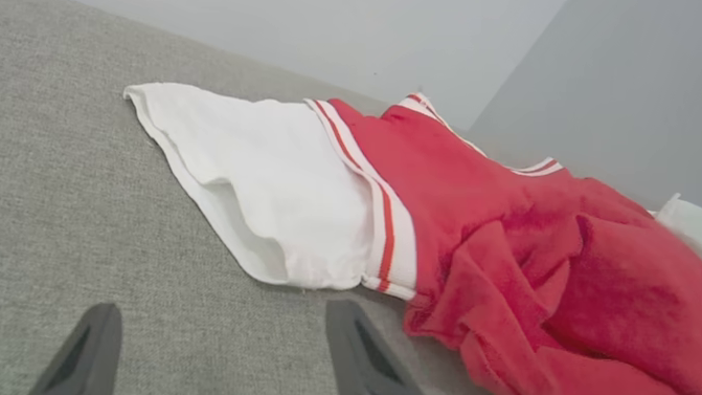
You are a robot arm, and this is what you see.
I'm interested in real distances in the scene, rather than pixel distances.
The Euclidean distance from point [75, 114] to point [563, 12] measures 62 centimeters.
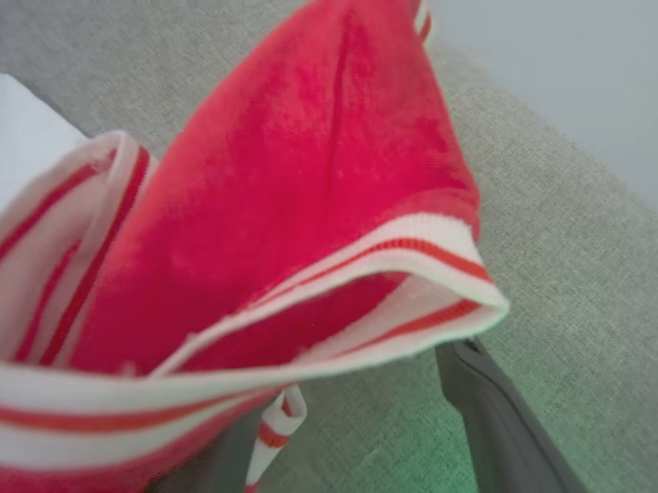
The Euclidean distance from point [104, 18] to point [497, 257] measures 23 centimeters.
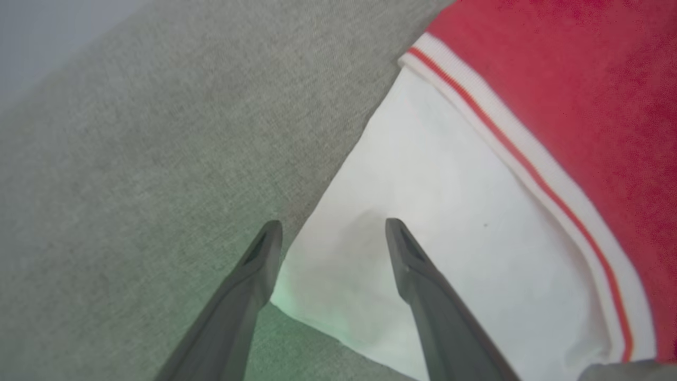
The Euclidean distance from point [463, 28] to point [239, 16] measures 13 centimeters.
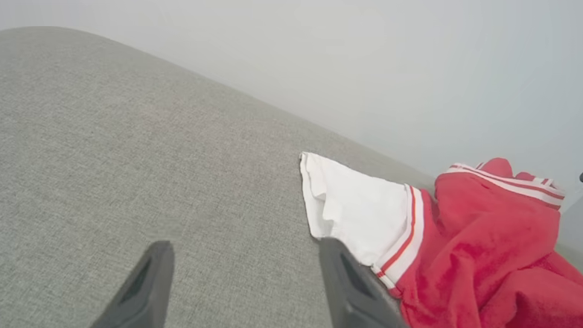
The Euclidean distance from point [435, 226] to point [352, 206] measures 8 centimeters.
